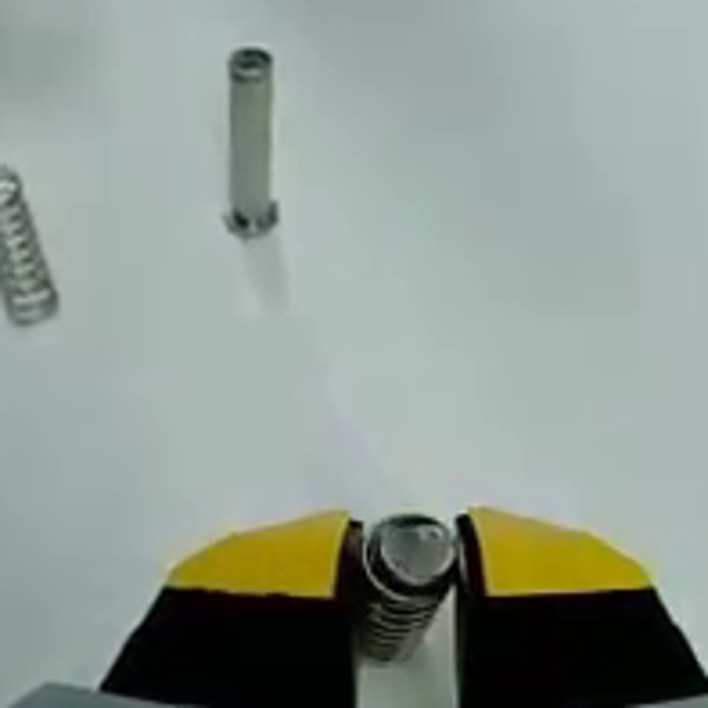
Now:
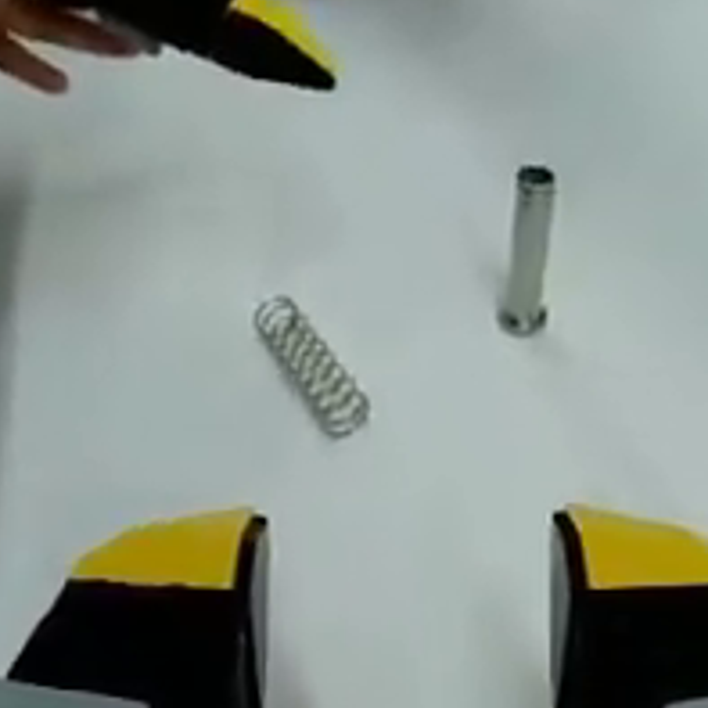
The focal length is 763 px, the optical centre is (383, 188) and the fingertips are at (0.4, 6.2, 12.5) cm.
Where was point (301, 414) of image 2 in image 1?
out of view
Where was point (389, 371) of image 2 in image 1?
[89, 260]
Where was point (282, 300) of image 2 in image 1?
[4, 171]
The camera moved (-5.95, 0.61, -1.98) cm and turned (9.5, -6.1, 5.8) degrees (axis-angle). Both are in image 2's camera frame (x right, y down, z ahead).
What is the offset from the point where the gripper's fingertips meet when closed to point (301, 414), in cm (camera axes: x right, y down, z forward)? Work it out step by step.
Same point in image 1: out of view, so can't triangulate
Depth ≈ 22.0 cm
Right of the camera ≈ -2.4 cm
Down from the camera ≈ 6.8 cm
From the fingertips = (right, down, depth) - fingertips = (-2.4, 6.8, 22.0) - (0.4, 6.2, 12.5) = (-2.8, 0.6, 9.5) cm
Between the fingers? no
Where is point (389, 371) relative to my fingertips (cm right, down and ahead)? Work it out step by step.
Same point in image 1: (89, 260)
Lens distortion: noticeable, but triangulation still works here
Corrected for the turn = (89, 260) rotated by (-9.5, 6.1, -5.8) degrees = (186, 412)
Parallax in x = 186 - 389 = -203 px
Pixels from centre = 186 - 383 = -197 px
Depth = (focal length · move right - pixels from centre · move ahead) / parallax = (763 · (-5.95) - (-197) · (-1.98)) / (-203) = (-4539.85 - 390.06) / (-203) = -4929.91 / (-203) = 24.3 cm
Right of the camera ≈ 0.2 cm
Down from the camera ≈ 6.0 cm
From the fingertips = (right, down, depth) - fingertips = (0.2, 6.0, 24.3) - (0.4, 6.2, 12.5) = (-0.2, -0.2, 11.8) cm
Between the fingers? no
